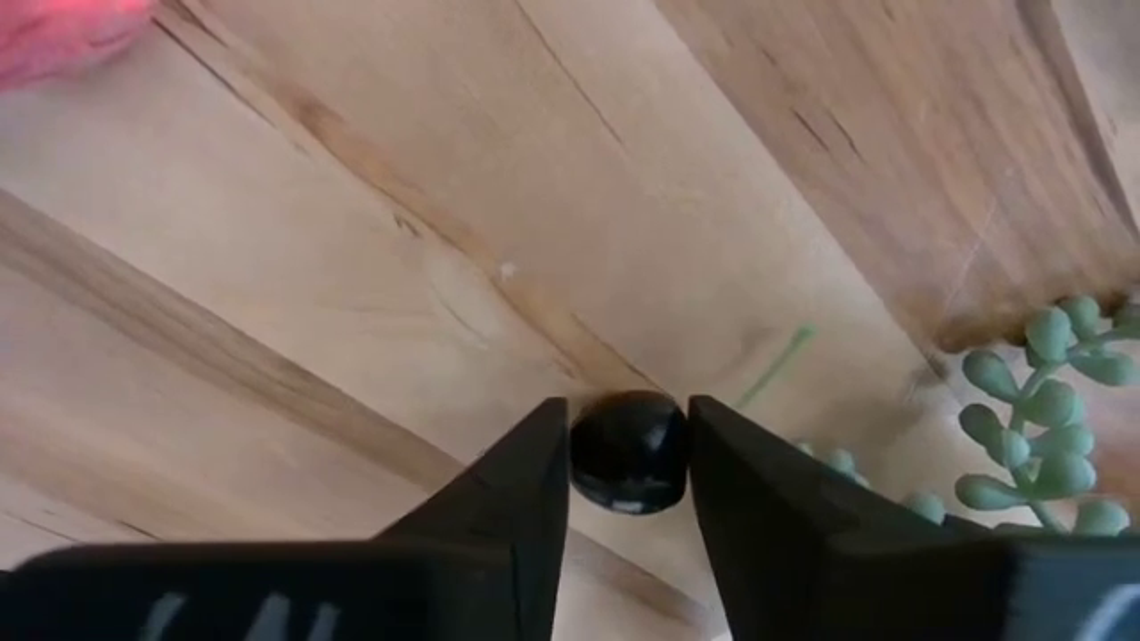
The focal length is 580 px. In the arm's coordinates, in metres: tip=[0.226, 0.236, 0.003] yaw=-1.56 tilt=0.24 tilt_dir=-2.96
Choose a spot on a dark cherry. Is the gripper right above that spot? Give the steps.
Dark cherry: at (631, 438)
Where the gripper would land: (635, 417)
Offset right in the picture ≈ -0.001 m
Offset up in the picture ≈ -0.004 m
Picture right, in the arm's axes = (cos(yaw), sin(yaw)) = (cos(-1.56), sin(-1.56)) = (0.011, -1.000)
Picture up, in the arm's axes = (-sin(yaw), cos(yaw)) = (1.000, 0.011)
Move = offset right × picture right + offset up × picture up = -0.001 × (0.011, -1.000) + (-0.004) × (1.000, 0.011) = (-0.004, 0.001) m
New position = tip + move = (0.226, 0.236) + (-0.004, 0.001) = (0.222, 0.237) m
Length of the move = √((-0.004)² + 0.001²) = 0.004 m
Lined up (within 0.02 m)? 0.004 < 0.02, so yes
